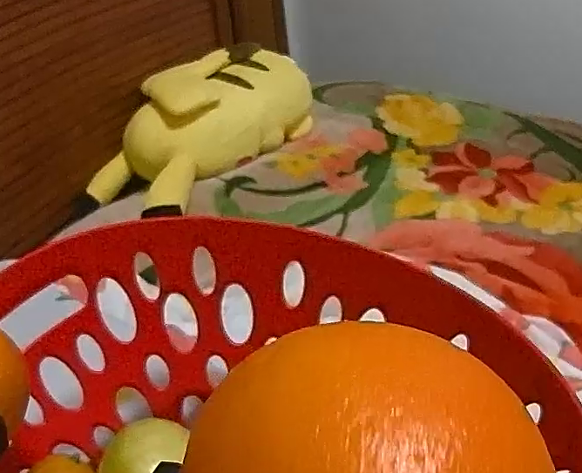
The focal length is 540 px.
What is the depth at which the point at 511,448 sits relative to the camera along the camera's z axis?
8.0 cm

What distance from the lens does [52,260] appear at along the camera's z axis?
22.0cm

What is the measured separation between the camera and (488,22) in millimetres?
1696

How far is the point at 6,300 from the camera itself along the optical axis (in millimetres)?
207

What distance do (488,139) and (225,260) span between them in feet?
3.093

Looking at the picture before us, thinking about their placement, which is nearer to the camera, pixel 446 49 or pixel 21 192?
pixel 21 192

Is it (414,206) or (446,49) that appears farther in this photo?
(446,49)

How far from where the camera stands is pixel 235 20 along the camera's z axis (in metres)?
1.134

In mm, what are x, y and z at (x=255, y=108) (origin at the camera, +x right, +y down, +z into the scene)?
(-68, -237, 976)

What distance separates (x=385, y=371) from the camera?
0.088 metres

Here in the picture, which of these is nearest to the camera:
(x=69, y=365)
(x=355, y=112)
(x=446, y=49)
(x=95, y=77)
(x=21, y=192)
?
(x=69, y=365)

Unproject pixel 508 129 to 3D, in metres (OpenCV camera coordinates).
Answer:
(0.454, -0.242, 1.071)

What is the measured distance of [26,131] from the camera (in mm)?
805

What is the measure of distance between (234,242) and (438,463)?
169mm

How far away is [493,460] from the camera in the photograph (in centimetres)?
7.7

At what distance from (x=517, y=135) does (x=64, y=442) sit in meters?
1.057

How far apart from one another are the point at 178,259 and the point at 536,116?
1100 millimetres

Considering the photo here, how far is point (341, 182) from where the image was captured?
0.964 metres

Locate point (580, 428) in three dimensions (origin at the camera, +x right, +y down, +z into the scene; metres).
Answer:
(0.077, 0.050, 0.122)

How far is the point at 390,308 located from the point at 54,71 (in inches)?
32.21

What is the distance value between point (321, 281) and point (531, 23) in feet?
5.784

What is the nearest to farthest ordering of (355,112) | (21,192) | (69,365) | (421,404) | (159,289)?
1. (421,404)
2. (69,365)
3. (159,289)
4. (21,192)
5. (355,112)

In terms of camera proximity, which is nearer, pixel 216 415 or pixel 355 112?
pixel 216 415
